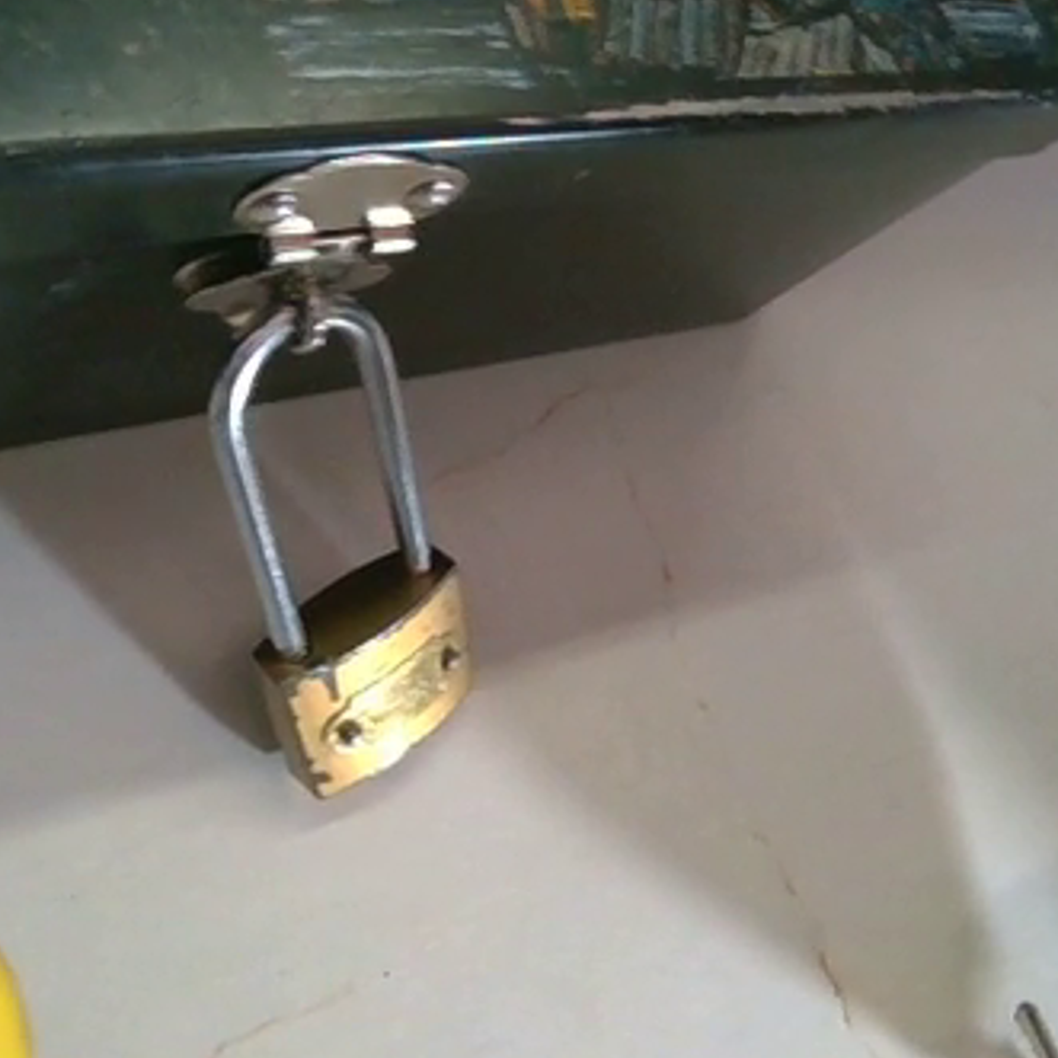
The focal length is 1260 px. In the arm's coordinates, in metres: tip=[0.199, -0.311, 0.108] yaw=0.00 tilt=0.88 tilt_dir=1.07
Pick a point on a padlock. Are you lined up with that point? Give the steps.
Padlock: pixel (369, 663)
Spot straight below the gripper: (233, 964)
Error right in the picture ≈ 0.009 m
Error up in the picture ≈ 0.038 m
Picture right, in the arm's axes = (cos(yaw), sin(yaw)) = (cos(0.00), sin(0.00)) = (1.000, 0.000)
Picture up, in the arm's axes = (-sin(yaw), cos(yaw)) = (0.000, 1.000)
Move = error right × picture right + error up × picture up = 0.009 × (1.000, 0.000) + 0.038 × (0.000, 1.000) = (0.009, 0.038) m
New position = tip + move = (0.199, -0.311) + (0.009, 0.038) = (0.208, -0.273) m
Length of the move = √(0.009² + 0.038²) = 0.039 m
Lined up (within 0.02 m)? 0.039 ≥ 0.02, so no
